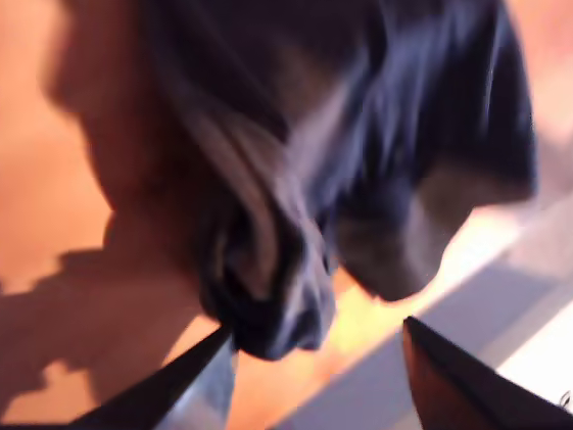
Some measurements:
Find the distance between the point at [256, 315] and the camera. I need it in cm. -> 14.5
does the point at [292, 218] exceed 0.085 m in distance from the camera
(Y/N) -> Y.
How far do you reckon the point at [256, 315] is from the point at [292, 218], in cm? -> 3.3
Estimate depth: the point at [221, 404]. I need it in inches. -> 4.4
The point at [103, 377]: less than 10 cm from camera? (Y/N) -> N.
